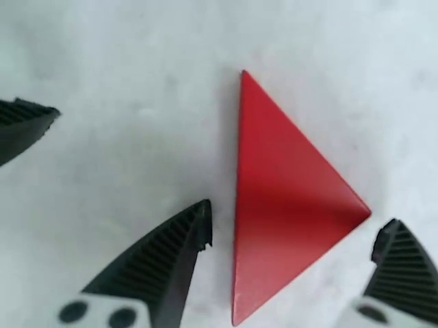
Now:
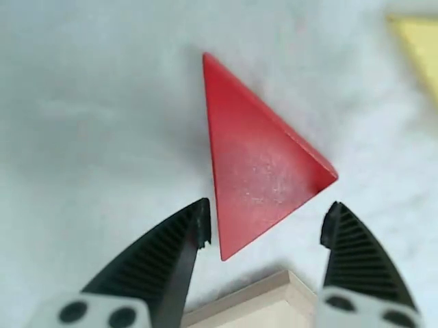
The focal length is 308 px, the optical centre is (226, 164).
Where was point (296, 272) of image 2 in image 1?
out of view
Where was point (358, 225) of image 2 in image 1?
on the gripper
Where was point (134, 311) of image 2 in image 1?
on the gripper
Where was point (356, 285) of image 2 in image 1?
on the gripper
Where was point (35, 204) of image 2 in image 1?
out of view
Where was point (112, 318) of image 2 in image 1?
on the gripper
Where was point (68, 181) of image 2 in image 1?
out of view
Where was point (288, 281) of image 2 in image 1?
out of view
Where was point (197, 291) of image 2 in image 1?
out of view
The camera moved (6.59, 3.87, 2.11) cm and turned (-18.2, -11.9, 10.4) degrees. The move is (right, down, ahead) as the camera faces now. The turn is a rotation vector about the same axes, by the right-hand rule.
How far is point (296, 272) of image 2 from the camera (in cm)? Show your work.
Match in image 1: out of view, so can't triangulate
Depth ≈ 18.3 cm
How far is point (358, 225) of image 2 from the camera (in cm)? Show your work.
Match in image 1: it moves with the camera, so can't triangulate
Depth ≈ 10.8 cm
